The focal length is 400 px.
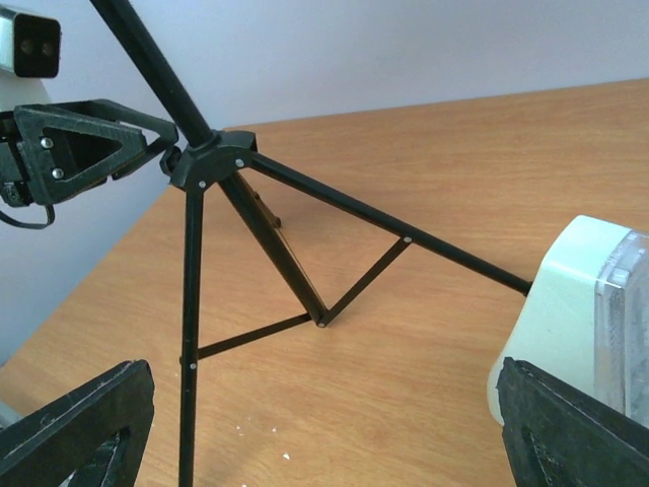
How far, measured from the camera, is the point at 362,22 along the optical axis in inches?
25.32

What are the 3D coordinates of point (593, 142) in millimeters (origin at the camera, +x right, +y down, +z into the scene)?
(340, -123, 493)

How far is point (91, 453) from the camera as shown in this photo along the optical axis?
0.072 m

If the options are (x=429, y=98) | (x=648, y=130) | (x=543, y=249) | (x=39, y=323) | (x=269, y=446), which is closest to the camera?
(x=269, y=446)

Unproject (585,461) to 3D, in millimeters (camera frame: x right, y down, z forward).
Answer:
(43, 36, 64)

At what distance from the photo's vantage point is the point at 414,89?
2.280 feet

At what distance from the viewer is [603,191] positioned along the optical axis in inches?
17.22

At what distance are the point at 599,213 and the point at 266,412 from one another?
410 millimetres

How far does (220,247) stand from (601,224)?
543 mm

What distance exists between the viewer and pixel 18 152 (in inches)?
10.57

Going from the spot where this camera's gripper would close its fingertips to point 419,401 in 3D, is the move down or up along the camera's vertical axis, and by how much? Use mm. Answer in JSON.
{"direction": "down", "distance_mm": 111}

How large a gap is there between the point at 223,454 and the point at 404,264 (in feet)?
0.923

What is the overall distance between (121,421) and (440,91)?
70.7 cm

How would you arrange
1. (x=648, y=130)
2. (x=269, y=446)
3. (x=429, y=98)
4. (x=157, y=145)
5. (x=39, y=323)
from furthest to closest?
1. (x=39, y=323)
2. (x=429, y=98)
3. (x=648, y=130)
4. (x=269, y=446)
5. (x=157, y=145)

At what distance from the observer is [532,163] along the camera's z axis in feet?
1.661

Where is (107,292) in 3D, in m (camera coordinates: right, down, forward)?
(-0.365, 0.089, 0.676)

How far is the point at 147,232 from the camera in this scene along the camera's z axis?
0.767 metres

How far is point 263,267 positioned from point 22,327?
50.4 cm

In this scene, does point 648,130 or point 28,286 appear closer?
point 648,130

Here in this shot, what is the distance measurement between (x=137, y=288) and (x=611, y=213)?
661 millimetres

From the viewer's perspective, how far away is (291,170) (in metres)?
0.288

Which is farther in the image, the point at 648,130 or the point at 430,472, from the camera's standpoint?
the point at 648,130

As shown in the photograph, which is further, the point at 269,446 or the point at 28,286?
the point at 28,286

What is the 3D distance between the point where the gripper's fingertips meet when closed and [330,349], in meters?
0.347

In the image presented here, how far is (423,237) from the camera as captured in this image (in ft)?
1.064

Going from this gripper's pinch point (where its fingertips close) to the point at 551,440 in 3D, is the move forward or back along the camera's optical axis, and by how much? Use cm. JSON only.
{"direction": "back", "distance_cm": 2.2}

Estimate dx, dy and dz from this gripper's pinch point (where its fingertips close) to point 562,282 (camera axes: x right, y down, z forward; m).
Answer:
(0.110, -0.015, 0.087)
